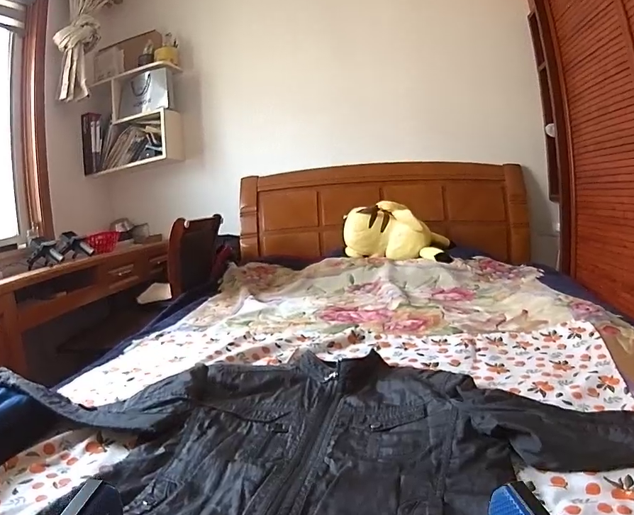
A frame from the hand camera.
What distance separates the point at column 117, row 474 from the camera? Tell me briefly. The camera sees the point at column 117, row 474 at a depth of 18.2 in.
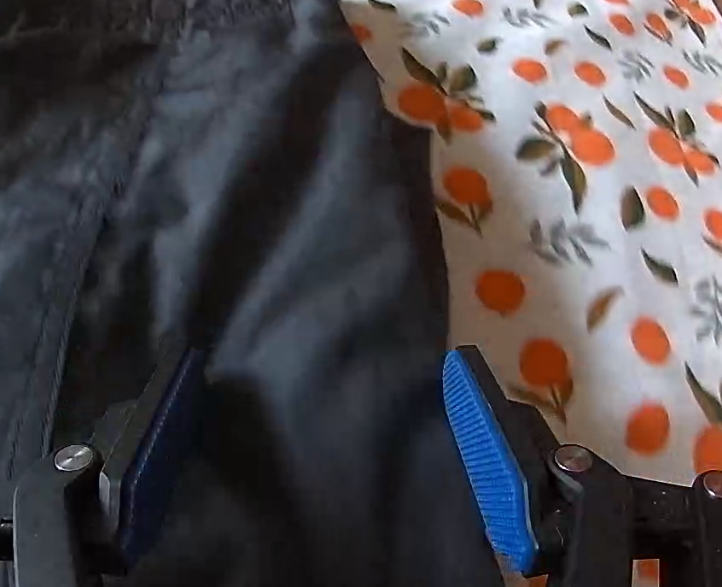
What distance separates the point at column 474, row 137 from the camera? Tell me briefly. The camera sees the point at column 474, row 137 at a depth of 9.1 in.
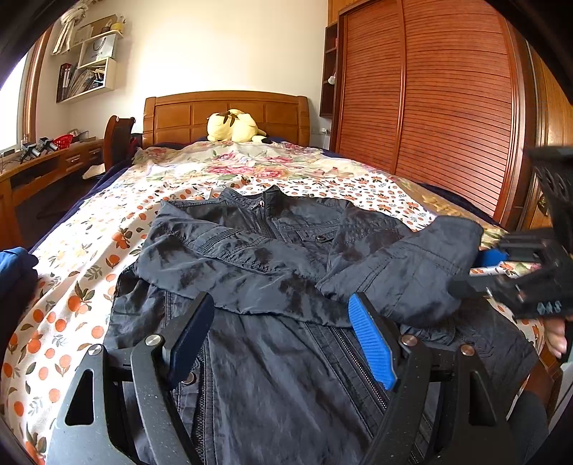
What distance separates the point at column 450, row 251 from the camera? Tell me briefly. The camera sees the point at column 450, row 251 at a depth of 6.6 in.
